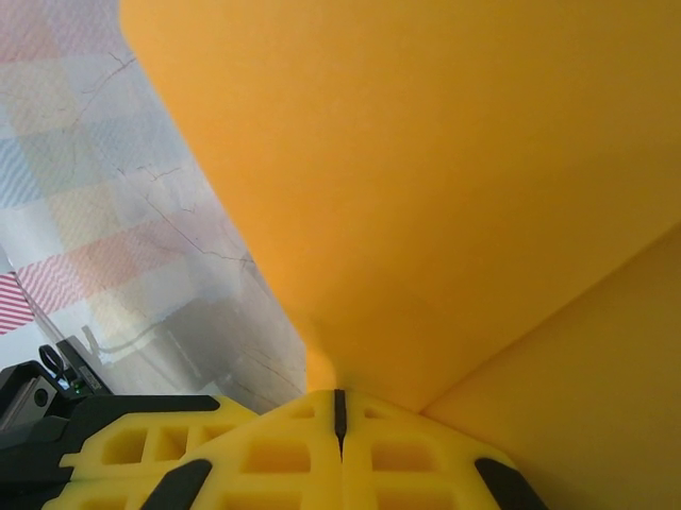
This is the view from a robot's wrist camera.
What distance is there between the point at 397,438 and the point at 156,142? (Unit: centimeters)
9.1
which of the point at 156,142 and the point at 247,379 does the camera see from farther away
point at 247,379
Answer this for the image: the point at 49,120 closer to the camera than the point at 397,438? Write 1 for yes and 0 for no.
0
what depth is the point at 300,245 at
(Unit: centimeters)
8.0
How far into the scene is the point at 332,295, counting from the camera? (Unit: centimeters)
7.9
